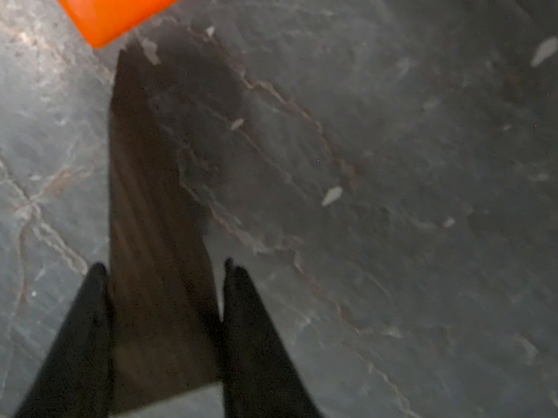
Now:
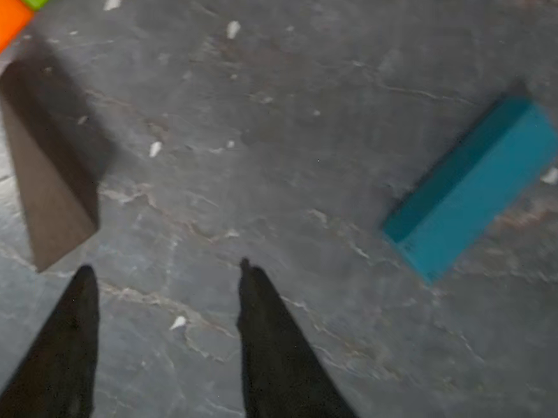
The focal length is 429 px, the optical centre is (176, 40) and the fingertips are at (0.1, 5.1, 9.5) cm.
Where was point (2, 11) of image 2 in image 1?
out of view
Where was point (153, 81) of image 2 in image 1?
[372, 97]
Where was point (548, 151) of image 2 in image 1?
out of view
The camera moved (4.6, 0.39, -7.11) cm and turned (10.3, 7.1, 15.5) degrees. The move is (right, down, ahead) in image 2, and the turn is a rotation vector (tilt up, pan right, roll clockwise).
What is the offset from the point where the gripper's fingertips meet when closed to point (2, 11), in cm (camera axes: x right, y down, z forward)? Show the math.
Match in image 1: out of view, so can't triangulate
Depth by eye ≈ 12.9 cm
Right of the camera = (x − centre x) × depth / focal length = (2 − 176) × 12.9 / 429 = -5.2 cm
Down from the camera = (y − centre y) × depth / focal length = (11 − 40) × 12.9 / 429 = -0.9 cm
From the fingertips = (right, down, depth) − fingertips = (-5.2, -0.9, 12.9) − (0.1, 5.1, 9.5) = (-5.3, -6.0, 3.4) cm
Would the fingertips close on that exact spot? no
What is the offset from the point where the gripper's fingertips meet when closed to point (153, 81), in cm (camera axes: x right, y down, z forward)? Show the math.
Match in image 1: (372, 97)
Lens distortion: small
With the camera's turn undone = (372, 97) rotated by (-10.3, -7.1, -15.5) degrees = (334, 125)
Disparity in x = 334 − 153 = 181 px
Pixels from centre = 334 − 176 = 158 px
Depth = (focal length × move right − pixels from centre × move ahead) / disparity = (429 × 4.6 − 158 × (-7.11)) / 181 = (1973.4 − (-1123.38)) / 181 = 3096.78 / 181 = 17.1 cm
Right of the camera = (x − centre x) × depth / focal length = (153 − 176) × 17.1 / 429 = -0.9 cm
Down from the camera = (y − centre y) × depth / focal length = (81 − 40) × 17.1 / 429 = 1.6 cm
From the fingertips = (right, down, depth) − fingertips = (-0.9, 1.6, 17.1) − (0.1, 5.1, 9.5) = (-1.0, -3.5, 7.6) cm
Would the fingertips close on that exact spot? no
